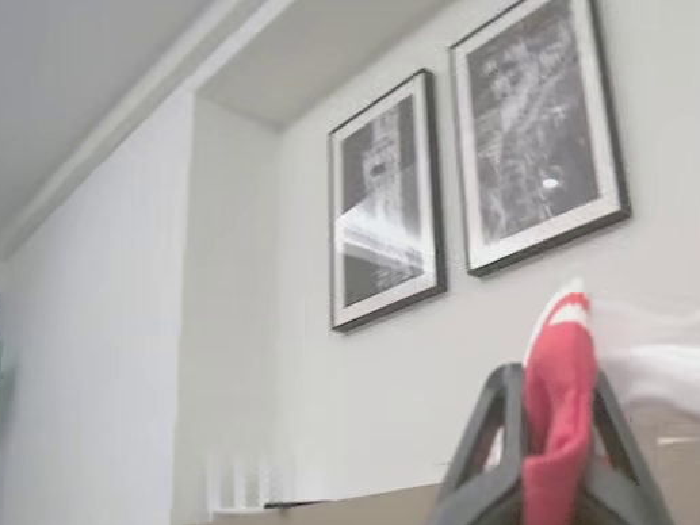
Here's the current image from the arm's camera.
- viewer distance to point (207, 50): 214 cm
- est. distance point (79, 517) to point (382, 286): 122 cm
- closer one (point (234, 56), point (471, 257)): Point (471, 257)
- camera range to point (382, 286): 164 cm
- direct distance point (91, 334)–point (558, 111): 169 cm
- greater camera distance (point (79, 517), point (558, 111)): Point (79, 517)
- true distance point (207, 50) to point (234, 56): 16 cm
- point (91, 334) z distance from camera: 238 cm
